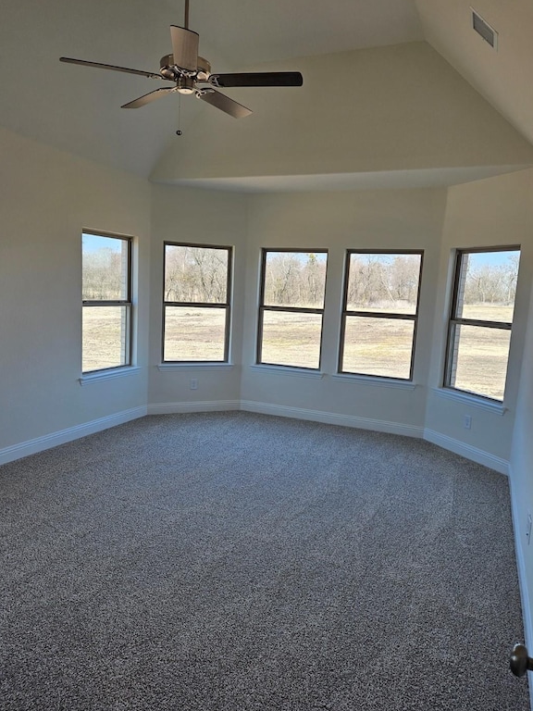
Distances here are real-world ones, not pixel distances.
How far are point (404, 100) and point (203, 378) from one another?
373cm

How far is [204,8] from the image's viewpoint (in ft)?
12.2

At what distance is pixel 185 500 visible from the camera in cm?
362

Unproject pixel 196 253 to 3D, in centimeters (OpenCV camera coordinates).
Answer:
(-86, -126, 592)

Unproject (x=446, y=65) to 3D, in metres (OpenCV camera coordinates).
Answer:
(1.47, -2.38, 3.98)

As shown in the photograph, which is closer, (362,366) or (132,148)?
(132,148)

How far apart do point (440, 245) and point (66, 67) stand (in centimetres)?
384

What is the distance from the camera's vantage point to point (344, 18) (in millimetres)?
3707

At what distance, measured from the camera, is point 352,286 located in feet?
18.8

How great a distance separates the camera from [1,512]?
3301 mm

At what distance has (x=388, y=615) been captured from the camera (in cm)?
245

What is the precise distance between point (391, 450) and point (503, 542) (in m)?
1.81

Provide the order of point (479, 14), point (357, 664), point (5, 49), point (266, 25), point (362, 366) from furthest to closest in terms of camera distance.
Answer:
point (362, 366), point (266, 25), point (5, 49), point (479, 14), point (357, 664)

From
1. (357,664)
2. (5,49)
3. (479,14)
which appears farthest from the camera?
(5,49)

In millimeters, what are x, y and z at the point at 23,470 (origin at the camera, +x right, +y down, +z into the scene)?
(-2046, 971, 4029)

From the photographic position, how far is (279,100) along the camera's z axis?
4509 mm

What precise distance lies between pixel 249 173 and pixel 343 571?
150 inches

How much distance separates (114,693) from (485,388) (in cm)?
409

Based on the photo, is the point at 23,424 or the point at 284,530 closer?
the point at 284,530

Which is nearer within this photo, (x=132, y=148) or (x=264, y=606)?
(x=264, y=606)

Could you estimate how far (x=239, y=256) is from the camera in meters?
6.04

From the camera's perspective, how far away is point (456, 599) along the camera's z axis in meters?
2.61

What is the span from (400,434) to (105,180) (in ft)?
13.8
